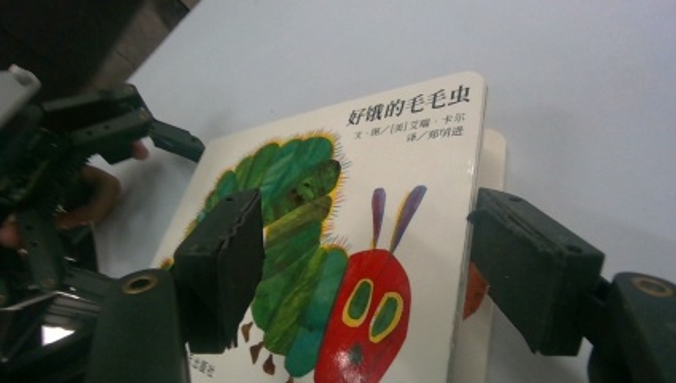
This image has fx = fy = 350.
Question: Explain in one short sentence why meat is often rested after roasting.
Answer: Resting lets the juices redistribute so the meat stays moist when sliced.

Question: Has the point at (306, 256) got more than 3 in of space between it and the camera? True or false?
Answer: true

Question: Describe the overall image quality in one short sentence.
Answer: The image is somewhat soft and grainy, with a slightly washed-out look.

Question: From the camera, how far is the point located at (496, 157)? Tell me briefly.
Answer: 5.3 in from the camera.

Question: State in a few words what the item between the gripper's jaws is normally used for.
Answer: reading stories to children

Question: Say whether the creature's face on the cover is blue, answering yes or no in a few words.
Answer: No, it's red.

